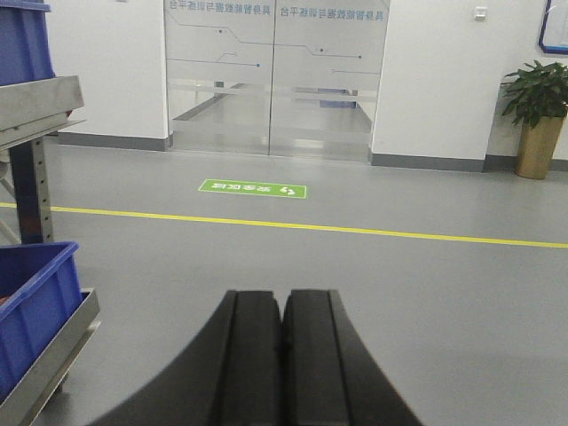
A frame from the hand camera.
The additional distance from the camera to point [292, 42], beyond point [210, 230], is one hundred twenty centimetres.
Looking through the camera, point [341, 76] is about three hundred sixty-one centimetres away.
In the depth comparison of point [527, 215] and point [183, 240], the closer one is point [183, 240].
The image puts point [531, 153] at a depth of three hundred sixty centimetres.
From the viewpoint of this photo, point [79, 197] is two hundred seventy-four centimetres away.
